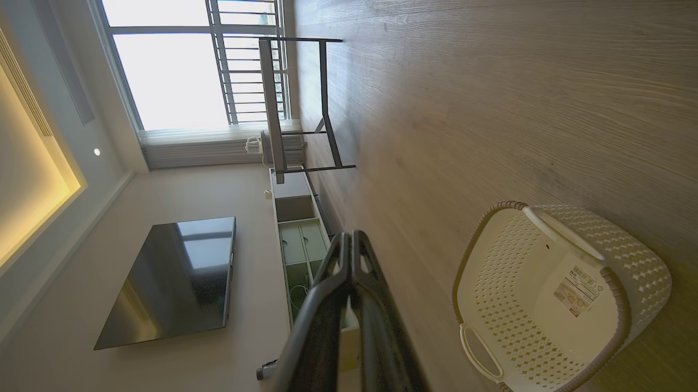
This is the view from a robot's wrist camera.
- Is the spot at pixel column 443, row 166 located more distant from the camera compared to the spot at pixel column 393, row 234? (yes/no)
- no
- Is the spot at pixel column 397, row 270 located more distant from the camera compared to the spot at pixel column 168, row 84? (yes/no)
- no
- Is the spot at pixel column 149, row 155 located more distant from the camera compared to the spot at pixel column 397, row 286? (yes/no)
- yes
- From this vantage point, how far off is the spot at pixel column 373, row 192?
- approx. 4.9 feet
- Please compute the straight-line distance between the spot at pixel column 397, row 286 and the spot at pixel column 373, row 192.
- approx. 1.7 feet
